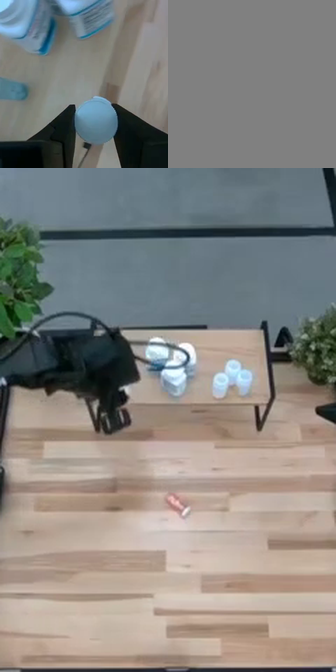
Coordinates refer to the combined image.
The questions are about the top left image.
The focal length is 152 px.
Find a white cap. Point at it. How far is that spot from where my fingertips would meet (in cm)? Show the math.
Where the fingertips would meet: pixel (91, 112), depth: about 11.0 cm
White cap: pixel (82, 125), depth: about 8.6 cm
Forward = object depth - fingertip depth = 8.6 - 11.0 = -2.4 cm
Right of the fingertips: about -0.8 cm
Down from the fingertips: about 0.4 cm
Straight-line distance = sqrt(forward^2 + right^2 + down^2) = sqrt((-2.4)^2 + (-0.8)^2 + 0.4^2) = 2.6 cm
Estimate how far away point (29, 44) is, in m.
0.16
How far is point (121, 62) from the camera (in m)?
0.32
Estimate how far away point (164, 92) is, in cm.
29.6
